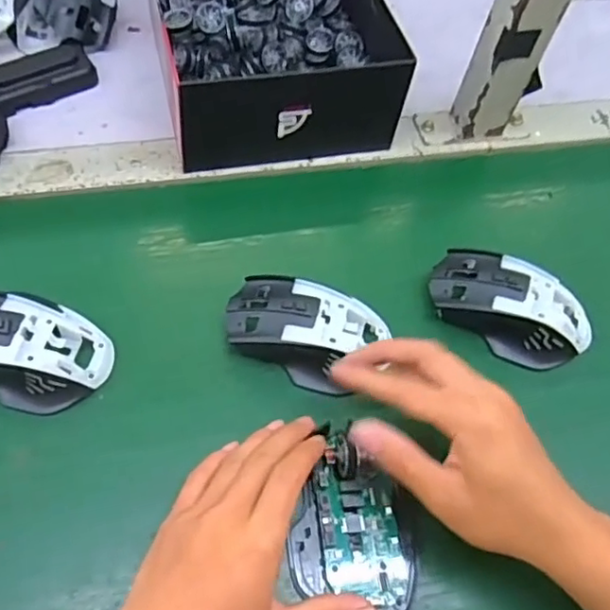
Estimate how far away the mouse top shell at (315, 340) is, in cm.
42.1
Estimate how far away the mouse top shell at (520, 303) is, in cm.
44.2
